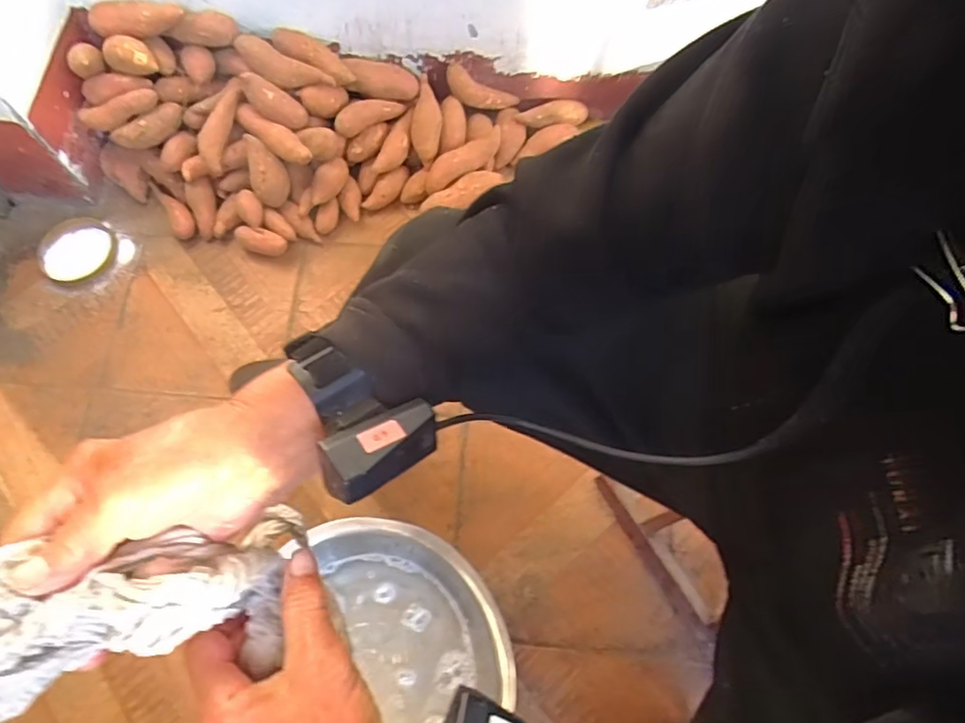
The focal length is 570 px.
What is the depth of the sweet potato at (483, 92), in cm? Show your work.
Endpoints: (447, 66), (515, 106)
True size: about 14.7 cm
Apparent size = sqrt((515 - 447)^2 + (106 - 66)^2) = 79 px
Depth = focal length * true size / apparent size = 570 * 14.7 / 79 = 106.1 cm
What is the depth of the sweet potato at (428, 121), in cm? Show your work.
Endpoints: (430, 85), (422, 166)
True size: about 14.3 cm
Apparent size = sqrt((430 - 422)^2 + (166 - 85)^2) = 81 px
Depth = focal length * true size / apparent size = 570 * 14.3 / 81 = 100.6 cm
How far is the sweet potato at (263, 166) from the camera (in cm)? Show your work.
Endpoints: (254, 136), (266, 206)
True size: about 12.5 cm
Apparent size = sqrt((266 - 254)^2 + (206 - 136)^2) = 71 px
Depth = focal length * true size / apparent size = 570 * 12.5 / 71 = 100.4 cm
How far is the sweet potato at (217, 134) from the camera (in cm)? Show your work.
Endpoints: (235, 78), (210, 176)
True size: about 17.3 cm
Apparent size = sqrt((235 - 210)^2 + (176 - 78)^2) = 101 px
Depth = focal length * true size / apparent size = 570 * 17.3 / 101 = 97.6 cm
